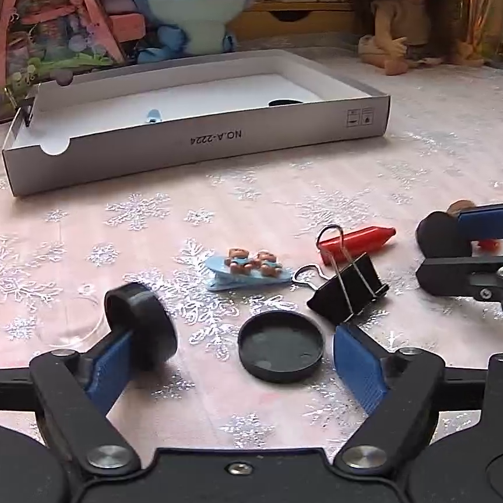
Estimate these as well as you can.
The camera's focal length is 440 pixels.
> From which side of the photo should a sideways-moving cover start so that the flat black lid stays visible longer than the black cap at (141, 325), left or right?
left
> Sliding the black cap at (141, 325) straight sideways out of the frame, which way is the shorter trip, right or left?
left
